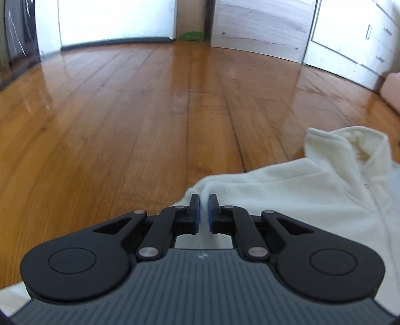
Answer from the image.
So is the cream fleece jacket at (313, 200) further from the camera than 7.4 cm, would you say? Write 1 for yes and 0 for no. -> 1
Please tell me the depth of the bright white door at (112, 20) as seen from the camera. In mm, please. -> 610 mm.
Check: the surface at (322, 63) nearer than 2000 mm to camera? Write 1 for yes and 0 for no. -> 1
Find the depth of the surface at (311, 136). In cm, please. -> 21.8 cm.
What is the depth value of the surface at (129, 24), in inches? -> 24.6 in.
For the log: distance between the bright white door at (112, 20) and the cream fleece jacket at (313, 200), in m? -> 0.995 m.
